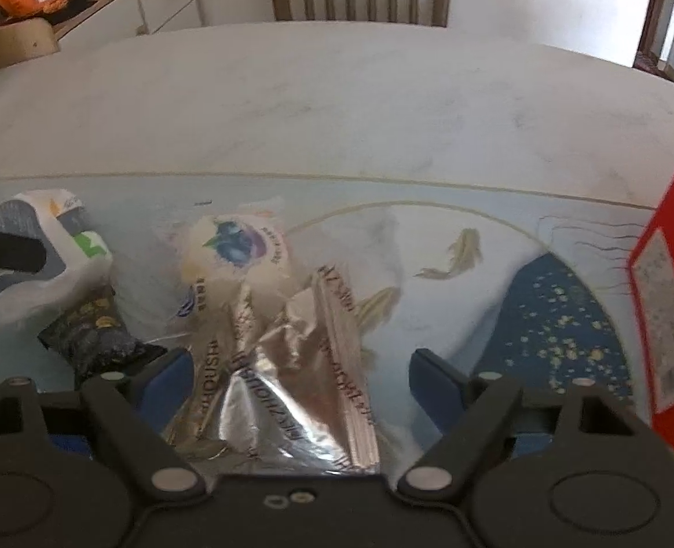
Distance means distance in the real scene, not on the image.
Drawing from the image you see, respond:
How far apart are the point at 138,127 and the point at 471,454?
39.3cm

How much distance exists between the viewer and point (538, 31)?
0.974m

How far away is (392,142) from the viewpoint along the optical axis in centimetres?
32.3

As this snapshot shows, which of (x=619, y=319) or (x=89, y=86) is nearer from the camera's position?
(x=619, y=319)

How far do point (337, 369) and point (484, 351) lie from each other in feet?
0.291

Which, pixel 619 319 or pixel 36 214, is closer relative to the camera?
pixel 619 319

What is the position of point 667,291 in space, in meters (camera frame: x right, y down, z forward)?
(0.186, 0.012, 0.189)

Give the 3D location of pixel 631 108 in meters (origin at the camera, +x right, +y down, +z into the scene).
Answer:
(0.328, -0.174, 0.367)

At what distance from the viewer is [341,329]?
178 millimetres

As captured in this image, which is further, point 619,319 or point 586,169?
point 586,169

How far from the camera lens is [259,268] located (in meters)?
0.206

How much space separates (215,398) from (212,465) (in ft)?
0.158

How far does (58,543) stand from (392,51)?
0.484m

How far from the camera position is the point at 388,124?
33.9cm

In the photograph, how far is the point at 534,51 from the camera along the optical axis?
0.434 metres

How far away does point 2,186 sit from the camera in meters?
0.322

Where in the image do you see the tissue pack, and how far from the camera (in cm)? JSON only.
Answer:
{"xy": [63, 276], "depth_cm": 20.8}

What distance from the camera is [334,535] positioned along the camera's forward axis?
0.047m
